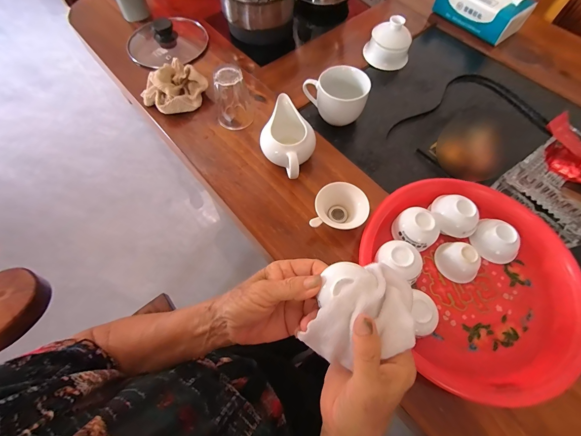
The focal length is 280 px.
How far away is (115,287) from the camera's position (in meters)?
1.020

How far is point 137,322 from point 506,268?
455 mm

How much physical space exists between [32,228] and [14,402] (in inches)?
52.45

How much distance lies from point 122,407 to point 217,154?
324 millimetres

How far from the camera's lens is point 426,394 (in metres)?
0.306

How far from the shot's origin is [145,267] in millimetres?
1069

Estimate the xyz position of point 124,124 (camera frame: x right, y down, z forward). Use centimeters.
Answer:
(-80.6, -45.5, 135.5)

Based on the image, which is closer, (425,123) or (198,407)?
(198,407)

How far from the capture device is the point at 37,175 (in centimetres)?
129.2

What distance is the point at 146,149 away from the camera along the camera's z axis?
1.319 m

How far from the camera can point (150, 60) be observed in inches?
23.54

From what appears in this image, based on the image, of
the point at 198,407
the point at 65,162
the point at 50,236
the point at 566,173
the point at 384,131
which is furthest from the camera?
the point at 65,162

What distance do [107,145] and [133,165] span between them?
18.0cm

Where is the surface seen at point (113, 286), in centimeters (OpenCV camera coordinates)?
(-64.6, 24.8, 102.5)

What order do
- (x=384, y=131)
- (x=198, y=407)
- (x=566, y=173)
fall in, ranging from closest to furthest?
(x=198, y=407), (x=566, y=173), (x=384, y=131)

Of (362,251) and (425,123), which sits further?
(425,123)

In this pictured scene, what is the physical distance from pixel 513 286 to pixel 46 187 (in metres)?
1.679

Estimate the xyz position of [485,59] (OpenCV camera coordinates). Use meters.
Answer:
(0.401, -0.326, 0.574)

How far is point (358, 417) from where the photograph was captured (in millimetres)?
210

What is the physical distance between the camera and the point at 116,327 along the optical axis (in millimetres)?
323

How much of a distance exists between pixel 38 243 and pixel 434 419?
1.414 meters

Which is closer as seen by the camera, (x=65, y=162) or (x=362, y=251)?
(x=362, y=251)

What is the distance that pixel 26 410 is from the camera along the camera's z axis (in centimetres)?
19.4
